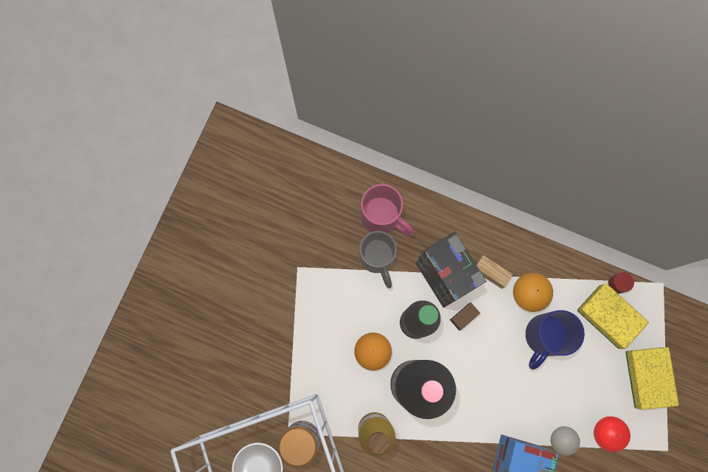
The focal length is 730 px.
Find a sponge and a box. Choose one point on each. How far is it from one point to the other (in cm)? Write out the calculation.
Sponge: at (613, 316), depth ~ 132.2 cm
Box: at (449, 270), depth ~ 120.9 cm
Gap in the image plane ~ 32.4 cm
Depth gap = 132.2 - 120.9 = 11.3 cm
Distance = sqrt(gap in the image plane**2 + depth gap**2) = sqrt(32.4**2 + 11.3**2) = 34.3 cm
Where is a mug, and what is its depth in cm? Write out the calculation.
Pixel: (383, 210)
Edges: (386, 231), (390, 186)
Size in the image = sqrt((390 - 386)**2 + (231 - 186)**2) = 45 px
True size ~ 8.3 cm
Depth = focal length * true size / size in the image = 730 * 8.3 / 45 = 134.6 cm
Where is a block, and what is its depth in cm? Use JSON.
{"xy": [493, 272], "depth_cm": 133.6}
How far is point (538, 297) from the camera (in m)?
1.297
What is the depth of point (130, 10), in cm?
234.7
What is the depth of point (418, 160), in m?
2.180
